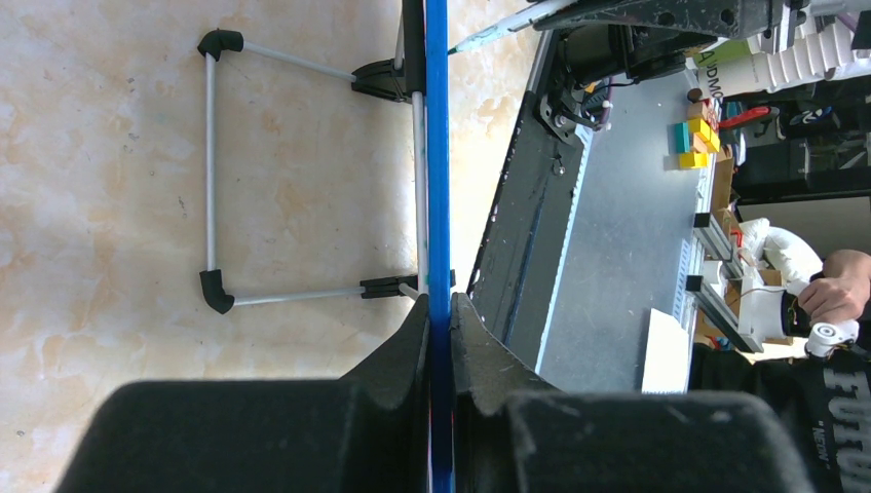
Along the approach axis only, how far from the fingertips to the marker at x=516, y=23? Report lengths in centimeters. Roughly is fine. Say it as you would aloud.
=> nineteen centimetres
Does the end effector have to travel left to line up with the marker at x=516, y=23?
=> no
